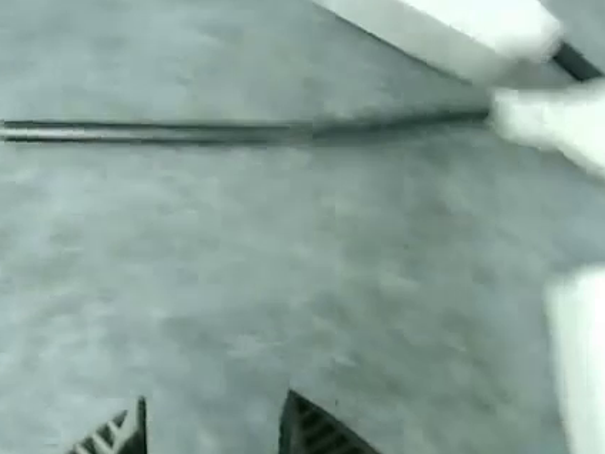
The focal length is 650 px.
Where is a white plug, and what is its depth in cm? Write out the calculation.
Pixel: (473, 20)
Endpoints: (353, 23), (557, 23)
Apparent span = 557 - 353 = 204 px
True span ≈ 3.8 cm
Depth = focal length × true span / apparent span = 650 × 3.8 / 204 = 12.1 cm
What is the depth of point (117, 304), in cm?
13.3
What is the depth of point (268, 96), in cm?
13.4
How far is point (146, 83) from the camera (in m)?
0.134
